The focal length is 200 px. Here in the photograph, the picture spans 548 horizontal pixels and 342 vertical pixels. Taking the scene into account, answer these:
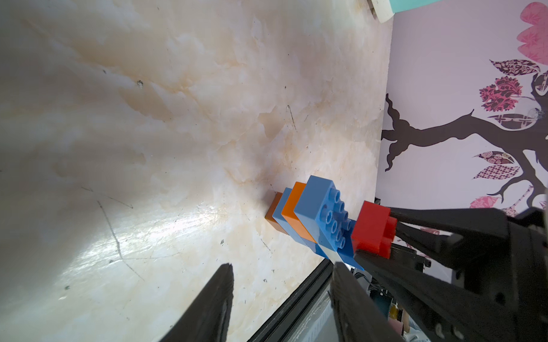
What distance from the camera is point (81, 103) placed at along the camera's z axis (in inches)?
3.68

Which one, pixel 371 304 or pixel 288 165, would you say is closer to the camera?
pixel 371 304

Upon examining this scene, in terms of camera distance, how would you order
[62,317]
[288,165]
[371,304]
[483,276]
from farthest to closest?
[288,165], [483,276], [62,317], [371,304]

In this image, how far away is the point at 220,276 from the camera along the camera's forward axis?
8.5 centimetres

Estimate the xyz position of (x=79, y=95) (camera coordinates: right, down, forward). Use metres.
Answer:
(-0.088, -0.032, 0.093)

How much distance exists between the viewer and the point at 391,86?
64.0 centimetres

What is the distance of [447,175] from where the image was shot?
0.58 m

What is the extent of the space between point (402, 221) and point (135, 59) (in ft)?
0.66

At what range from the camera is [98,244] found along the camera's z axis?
0.11 meters

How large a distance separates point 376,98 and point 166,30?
1.764 feet

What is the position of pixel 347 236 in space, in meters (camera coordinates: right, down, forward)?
(0.066, 0.054, 0.178)

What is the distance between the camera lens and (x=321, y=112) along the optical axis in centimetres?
27.9

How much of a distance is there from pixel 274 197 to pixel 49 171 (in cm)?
16.4

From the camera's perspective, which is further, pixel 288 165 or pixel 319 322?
pixel 319 322

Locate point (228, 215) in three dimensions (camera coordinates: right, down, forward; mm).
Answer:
(-37, 35, 172)

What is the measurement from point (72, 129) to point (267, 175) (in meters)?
0.14

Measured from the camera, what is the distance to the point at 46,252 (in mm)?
93

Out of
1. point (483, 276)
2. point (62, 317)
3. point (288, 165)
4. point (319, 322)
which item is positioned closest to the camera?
point (62, 317)

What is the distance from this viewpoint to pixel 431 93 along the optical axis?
1.904 ft

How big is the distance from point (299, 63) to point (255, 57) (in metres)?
0.07

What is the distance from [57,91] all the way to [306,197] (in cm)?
13.8

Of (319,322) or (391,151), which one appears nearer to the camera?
(319,322)

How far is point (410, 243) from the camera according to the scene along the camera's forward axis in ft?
0.56
